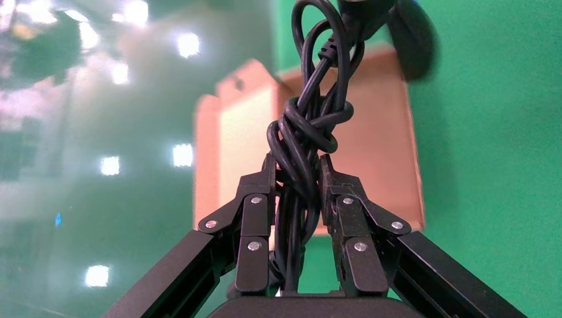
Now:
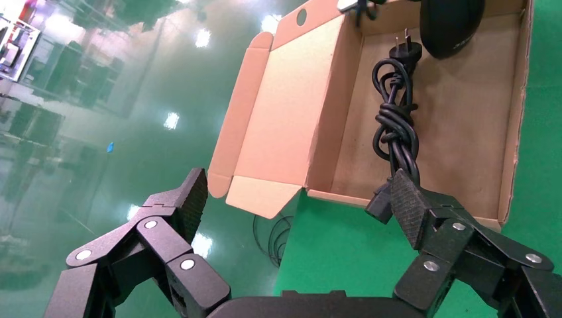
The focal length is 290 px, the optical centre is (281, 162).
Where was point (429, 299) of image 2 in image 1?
on the gripper
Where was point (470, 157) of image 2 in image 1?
[389, 184]
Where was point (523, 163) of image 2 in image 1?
[422, 181]
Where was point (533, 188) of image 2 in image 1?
[432, 197]
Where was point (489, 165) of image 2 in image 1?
[402, 187]
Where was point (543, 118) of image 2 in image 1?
[425, 147]
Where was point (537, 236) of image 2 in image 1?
[442, 230]
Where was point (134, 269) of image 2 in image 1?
on the gripper
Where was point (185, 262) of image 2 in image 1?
on the gripper
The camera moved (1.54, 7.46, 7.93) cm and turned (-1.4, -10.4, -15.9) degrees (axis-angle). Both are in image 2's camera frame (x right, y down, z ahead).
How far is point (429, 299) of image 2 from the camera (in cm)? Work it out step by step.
In image 1: it moves with the camera, so can't triangulate
Depth by eye ≈ 7.3 cm
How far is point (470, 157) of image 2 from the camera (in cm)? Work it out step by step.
In image 1: (389, 184)
Lens distortion: small
With the camera's turn undone = (389, 184) rotated by (1.4, 10.4, 15.9) degrees = (442, 217)
Disparity in y = 217 − 157 = 60 px
Pixels from centre = 217 − 162 = 55 px
Depth = (focal length × move down − pixels from centre × move ahead) / disparity = (290 × 7.46 − 55 × 7.93) / 60 = (2163.4 − 436.15) / 60 = 1727.25 / 60 = 28.8 cm
